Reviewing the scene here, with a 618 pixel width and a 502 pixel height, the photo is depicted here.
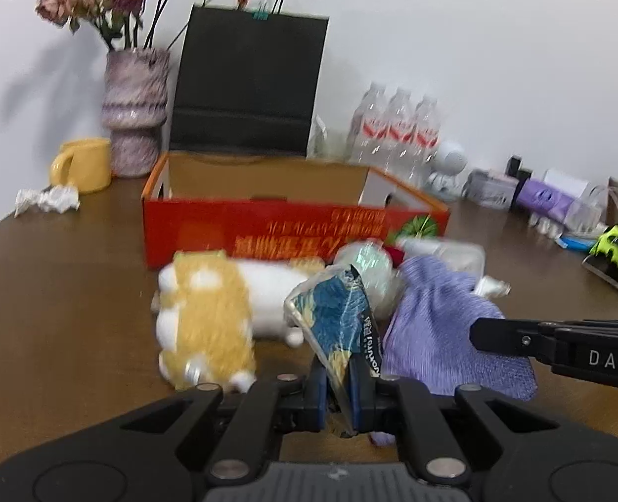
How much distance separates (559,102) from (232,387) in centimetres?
109.0

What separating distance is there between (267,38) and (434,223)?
44.5cm

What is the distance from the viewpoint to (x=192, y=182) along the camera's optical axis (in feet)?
1.715

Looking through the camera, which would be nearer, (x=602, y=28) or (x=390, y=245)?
(x=390, y=245)

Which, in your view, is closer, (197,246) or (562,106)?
(197,246)

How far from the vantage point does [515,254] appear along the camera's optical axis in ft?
1.720

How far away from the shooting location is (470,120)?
807 mm

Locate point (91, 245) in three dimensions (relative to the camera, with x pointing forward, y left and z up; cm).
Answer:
(36.5, 24.5, 0.9)

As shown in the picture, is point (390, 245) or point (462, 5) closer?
point (390, 245)

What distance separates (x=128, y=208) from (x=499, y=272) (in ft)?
1.697

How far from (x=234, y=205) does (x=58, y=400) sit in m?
0.218

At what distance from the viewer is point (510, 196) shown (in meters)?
0.822

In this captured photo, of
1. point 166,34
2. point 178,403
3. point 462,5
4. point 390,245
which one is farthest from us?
point 462,5

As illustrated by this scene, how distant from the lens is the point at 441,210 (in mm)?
413

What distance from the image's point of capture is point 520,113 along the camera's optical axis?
32.01 inches

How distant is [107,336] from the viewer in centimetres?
23.9

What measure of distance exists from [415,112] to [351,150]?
0.171 meters

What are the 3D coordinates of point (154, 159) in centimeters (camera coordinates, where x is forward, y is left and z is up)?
(66.1, 30.1, 17.8)

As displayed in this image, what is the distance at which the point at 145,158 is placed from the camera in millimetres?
633

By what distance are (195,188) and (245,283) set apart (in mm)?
335

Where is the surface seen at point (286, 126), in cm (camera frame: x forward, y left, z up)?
(63.9, 4.3, 22.4)

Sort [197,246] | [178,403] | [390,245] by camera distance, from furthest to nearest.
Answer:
[390,245] → [197,246] → [178,403]

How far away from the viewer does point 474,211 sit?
0.737 meters
